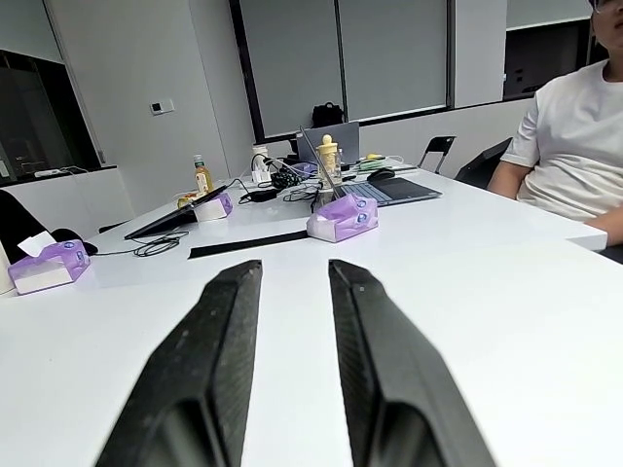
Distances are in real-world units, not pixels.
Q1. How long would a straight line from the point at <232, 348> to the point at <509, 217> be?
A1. I get 61.2 cm.

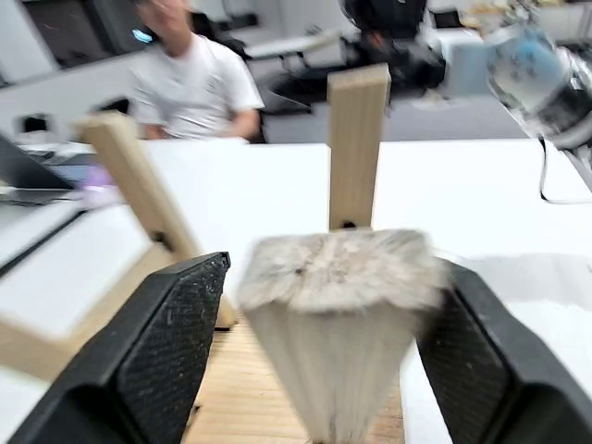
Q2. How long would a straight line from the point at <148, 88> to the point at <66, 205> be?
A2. I get 72.5 cm.

